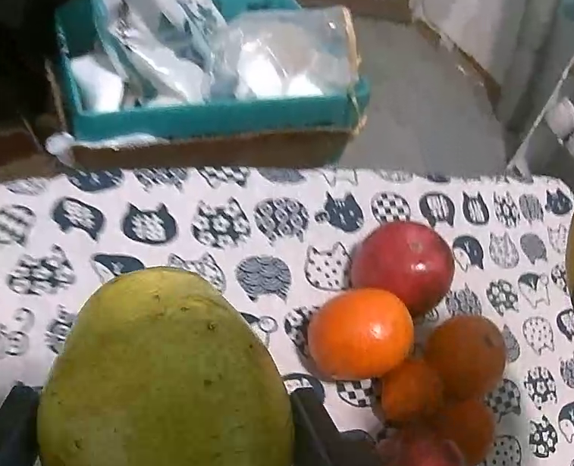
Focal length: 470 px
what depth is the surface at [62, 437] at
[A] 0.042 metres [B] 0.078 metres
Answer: [B]
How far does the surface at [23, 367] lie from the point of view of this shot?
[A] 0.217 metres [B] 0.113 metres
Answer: [A]
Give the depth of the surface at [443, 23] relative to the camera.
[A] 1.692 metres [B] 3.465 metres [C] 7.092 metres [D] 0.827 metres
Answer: [A]
